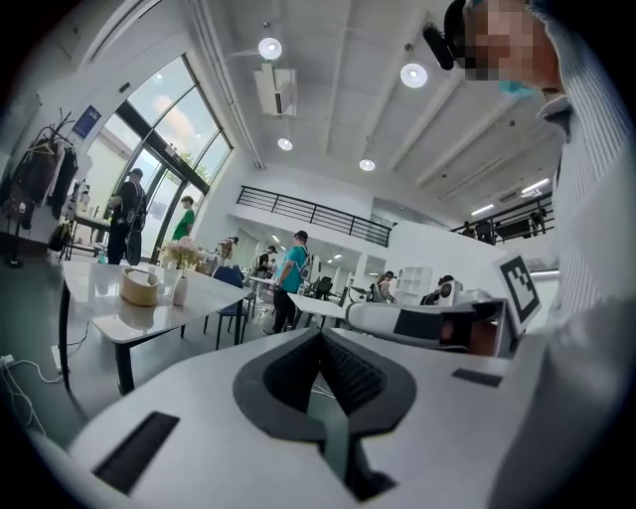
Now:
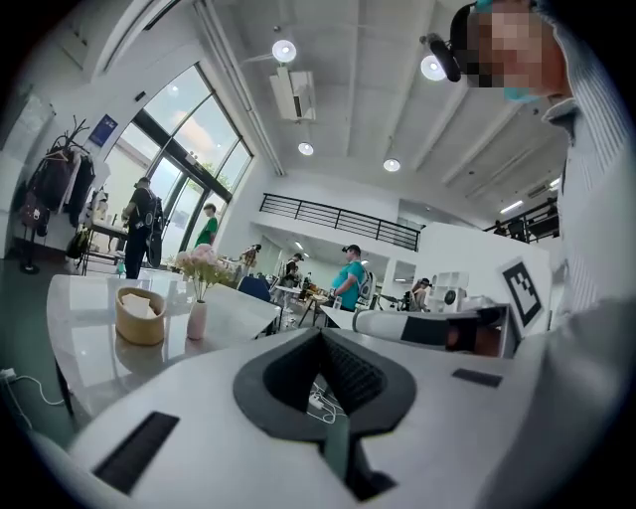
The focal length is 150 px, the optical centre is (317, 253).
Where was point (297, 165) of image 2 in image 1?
[276, 159]
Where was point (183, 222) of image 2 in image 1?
[160, 213]
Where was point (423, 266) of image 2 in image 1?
[392, 261]
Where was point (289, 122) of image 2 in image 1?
[270, 117]
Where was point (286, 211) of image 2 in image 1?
[263, 204]
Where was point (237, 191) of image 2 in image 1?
[214, 182]
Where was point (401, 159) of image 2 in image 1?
[377, 159]
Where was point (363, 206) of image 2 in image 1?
[338, 202]
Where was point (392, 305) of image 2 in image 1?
[361, 296]
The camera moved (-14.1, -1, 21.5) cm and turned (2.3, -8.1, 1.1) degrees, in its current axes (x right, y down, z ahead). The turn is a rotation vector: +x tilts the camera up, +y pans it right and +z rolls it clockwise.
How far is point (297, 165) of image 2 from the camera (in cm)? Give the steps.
Same point in image 1: (276, 159)
Lens distortion: too large to triangulate
Depth by eye ≈ 599.1 cm
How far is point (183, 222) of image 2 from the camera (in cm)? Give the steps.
Same point in image 1: (160, 213)
Lens distortion: too large to triangulate
Depth by eye ≈ 306.3 cm
